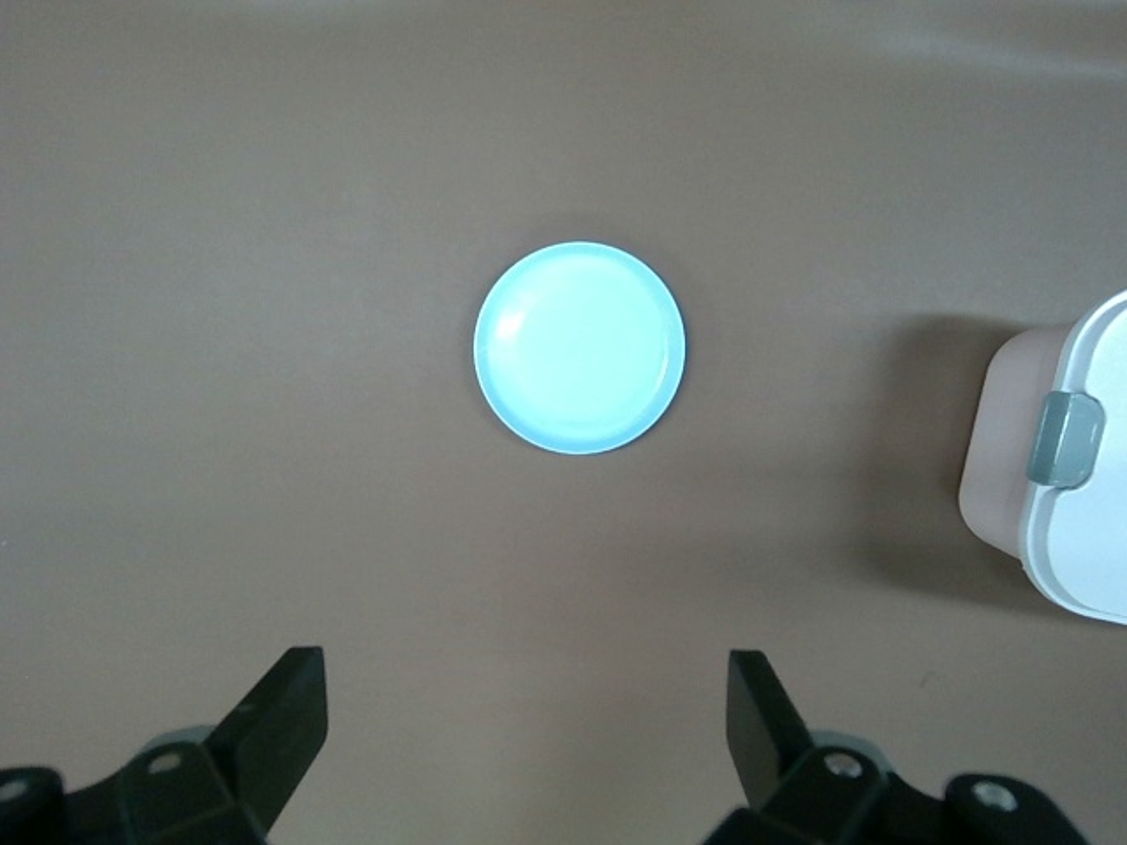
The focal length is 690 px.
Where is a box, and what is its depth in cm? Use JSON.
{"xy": [1057, 476], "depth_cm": 46.3}
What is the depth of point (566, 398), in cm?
62.0
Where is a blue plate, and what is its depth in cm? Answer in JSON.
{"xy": [578, 347], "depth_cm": 61.6}
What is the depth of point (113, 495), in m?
0.64
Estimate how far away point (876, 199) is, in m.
0.60
